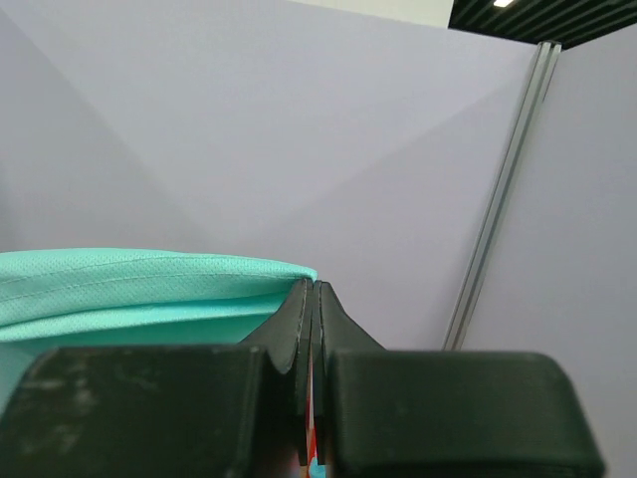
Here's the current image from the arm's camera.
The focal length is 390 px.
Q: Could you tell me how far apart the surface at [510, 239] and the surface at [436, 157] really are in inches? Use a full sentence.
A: The actual distance between the surface at [510, 239] and the surface at [436, 157] is close to 8.9 inches.
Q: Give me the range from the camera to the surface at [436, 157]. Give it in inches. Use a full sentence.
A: The estimated depth of the surface at [436, 157] from the camera is 32.2 inches.
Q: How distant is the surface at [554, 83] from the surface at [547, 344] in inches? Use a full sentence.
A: The direct distance between the surface at [547, 344] and the surface at [554, 83] works out to 19.6 inches.
